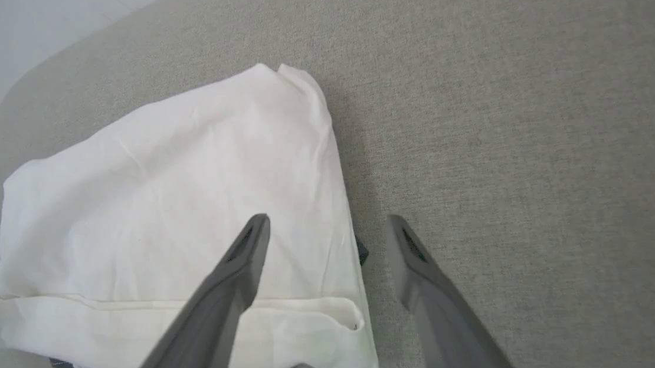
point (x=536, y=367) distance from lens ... 0.130 meters
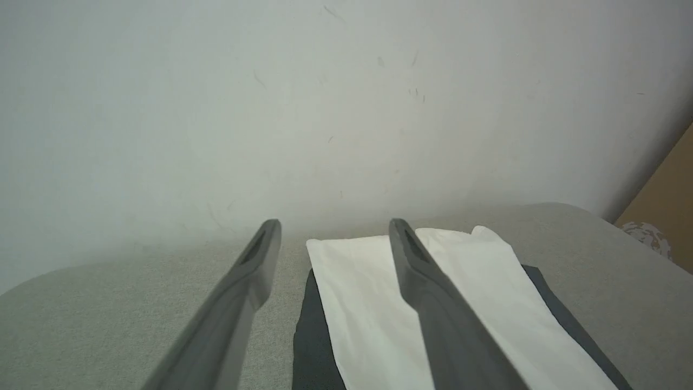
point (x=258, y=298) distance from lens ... 0.081 meters
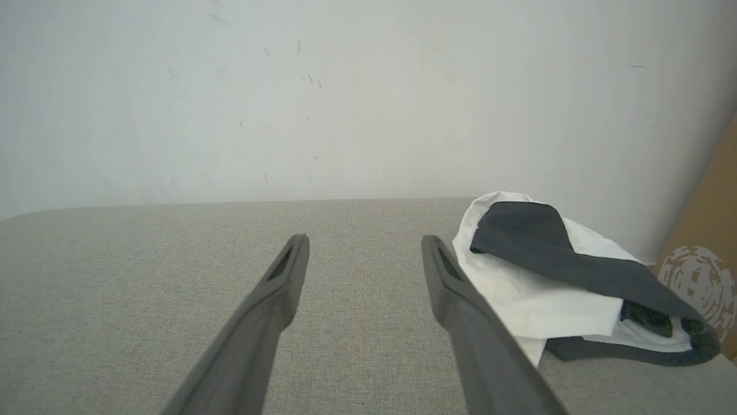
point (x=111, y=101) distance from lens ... 0.584 meters
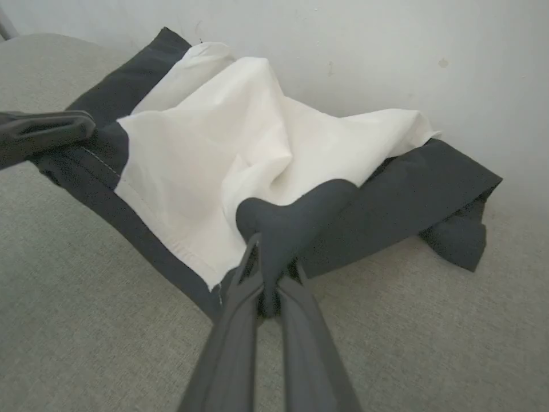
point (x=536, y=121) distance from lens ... 0.274 meters
